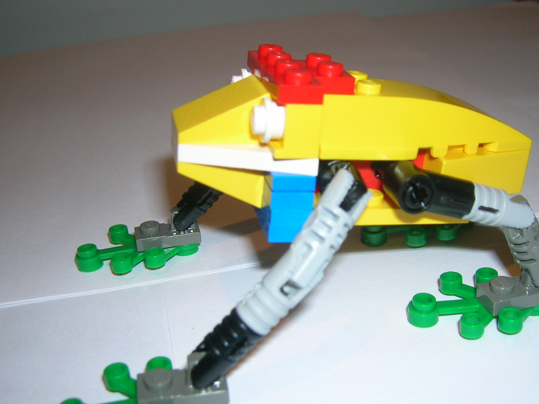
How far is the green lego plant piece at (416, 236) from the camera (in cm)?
17.8
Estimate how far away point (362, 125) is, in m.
0.12
